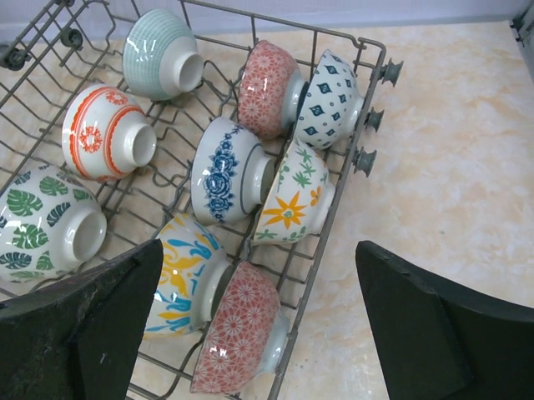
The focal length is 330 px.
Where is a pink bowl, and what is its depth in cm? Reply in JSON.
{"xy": [273, 82], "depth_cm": 34.2}
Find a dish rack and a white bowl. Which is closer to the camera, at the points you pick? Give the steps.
Dish rack: pixel (36, 97), depth ≈ 49.9 cm
White bowl: pixel (232, 174), depth ≈ 30.1 cm
Depths: 30.1 < 49.9
Closer to the camera: white bowl
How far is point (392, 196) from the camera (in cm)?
39.8
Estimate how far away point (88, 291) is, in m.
0.089
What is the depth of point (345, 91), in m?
0.329
